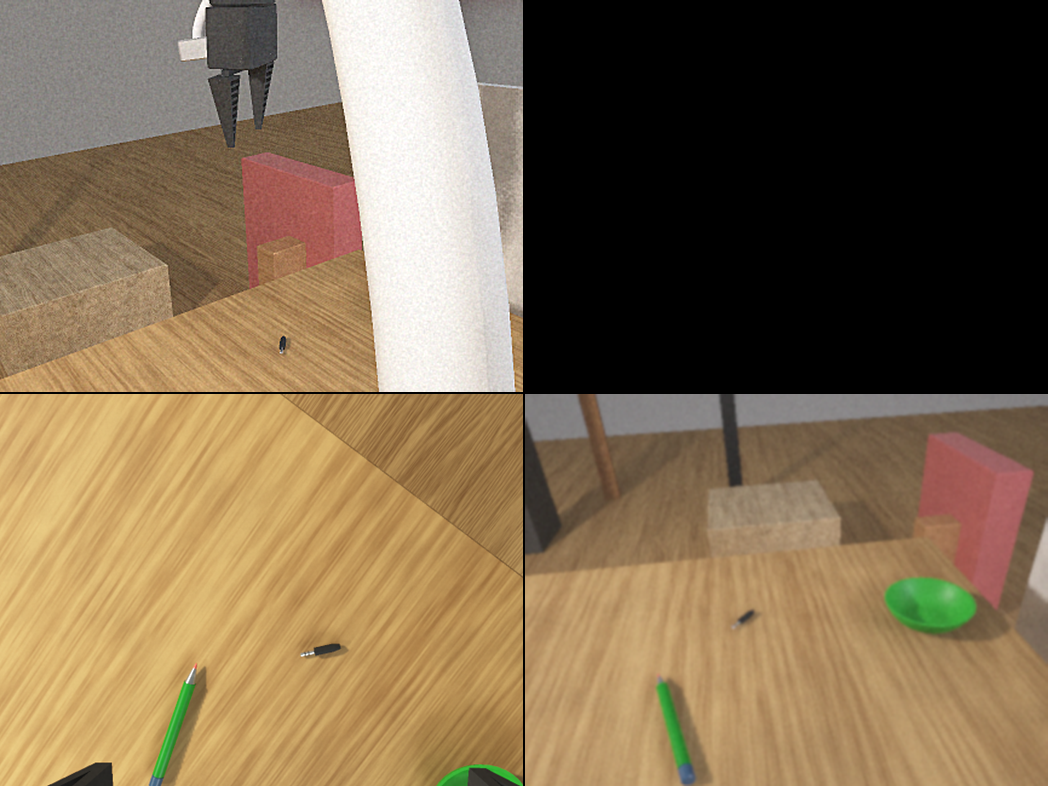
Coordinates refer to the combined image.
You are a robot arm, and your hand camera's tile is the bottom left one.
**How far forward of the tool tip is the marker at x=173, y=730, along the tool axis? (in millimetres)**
~272 millimetres.

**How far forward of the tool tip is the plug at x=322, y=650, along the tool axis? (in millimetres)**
~281 millimetres.

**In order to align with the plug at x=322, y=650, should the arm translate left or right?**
Right.

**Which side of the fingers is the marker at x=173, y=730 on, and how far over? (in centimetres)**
Left: 11.4 centimetres.

